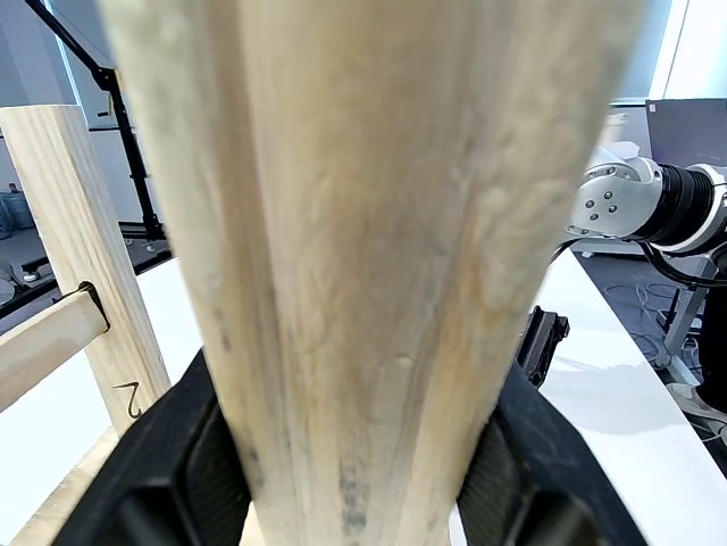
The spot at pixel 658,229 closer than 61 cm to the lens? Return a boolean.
true

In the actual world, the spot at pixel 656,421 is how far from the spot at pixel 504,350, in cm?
Approximately 33.1 cm.

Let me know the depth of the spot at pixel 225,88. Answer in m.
Around 0.040 m.

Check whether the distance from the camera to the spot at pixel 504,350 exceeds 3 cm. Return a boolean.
true

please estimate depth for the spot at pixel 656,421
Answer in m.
Roughly 0.285 m.

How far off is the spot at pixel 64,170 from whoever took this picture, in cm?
Somewhere near 15.6 cm.

